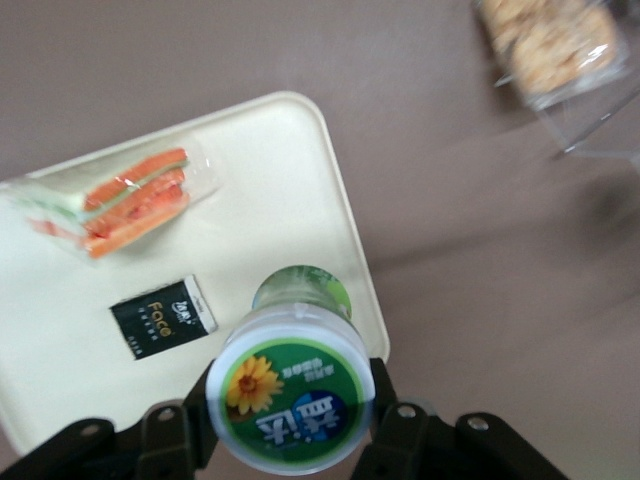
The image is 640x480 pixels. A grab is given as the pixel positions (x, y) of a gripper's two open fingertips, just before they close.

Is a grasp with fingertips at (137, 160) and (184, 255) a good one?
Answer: No

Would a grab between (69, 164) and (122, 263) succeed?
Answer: Yes

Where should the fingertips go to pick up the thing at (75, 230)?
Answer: [[73, 163], [118, 265]]

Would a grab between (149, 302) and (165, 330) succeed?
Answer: No

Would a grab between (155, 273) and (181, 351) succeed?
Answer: Yes

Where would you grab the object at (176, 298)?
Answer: [[150, 276], [184, 349]]

